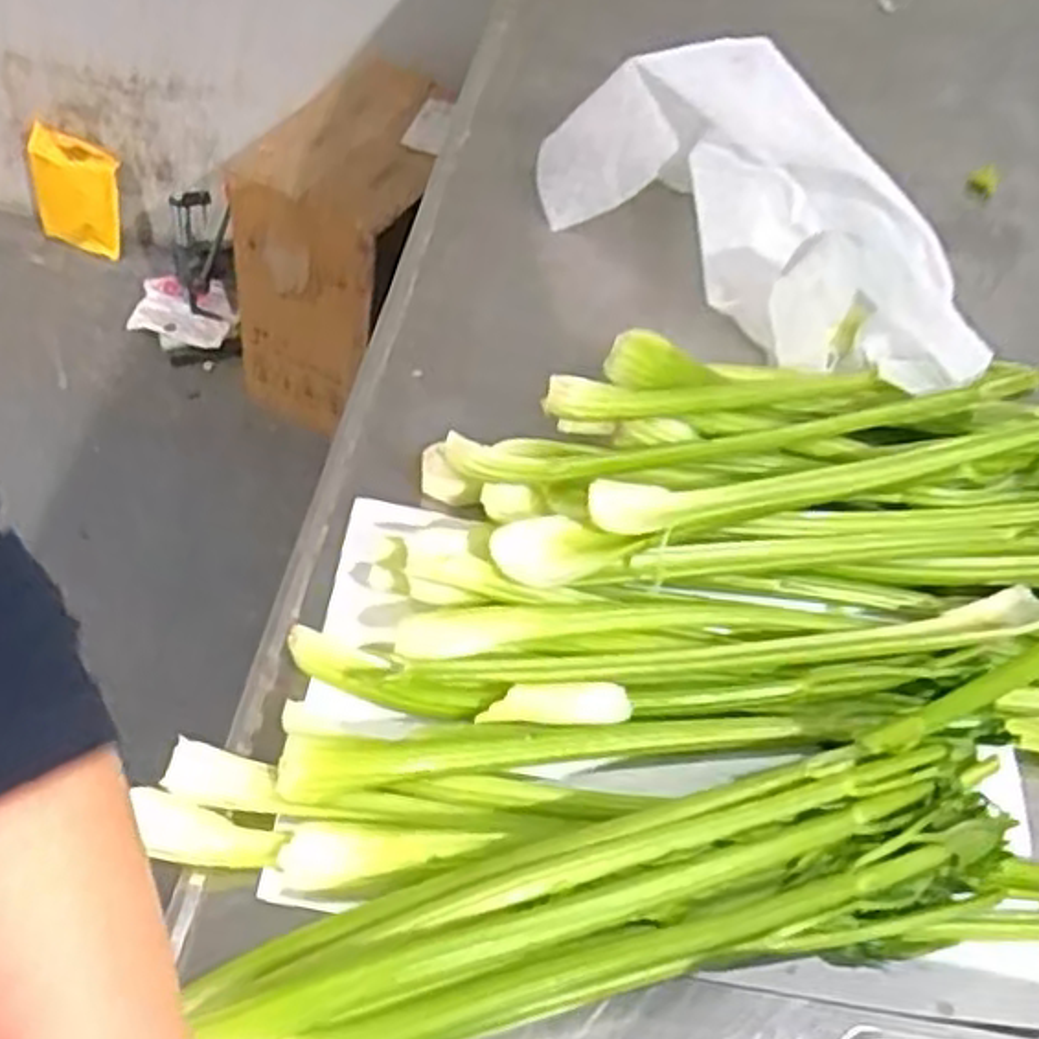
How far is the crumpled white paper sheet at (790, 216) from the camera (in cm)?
84.0
